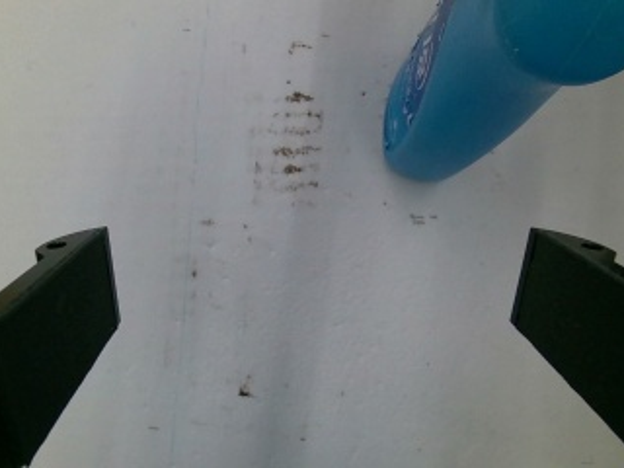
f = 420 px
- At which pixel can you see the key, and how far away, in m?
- I don't see any key in this image.
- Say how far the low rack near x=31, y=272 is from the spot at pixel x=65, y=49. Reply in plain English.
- No low rack in view, so I can't say.
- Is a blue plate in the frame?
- no
- How far does the bottle near x=486, y=88 lie from the point of view of this shot? Reply in plain English.
- 0.142 metres or so.
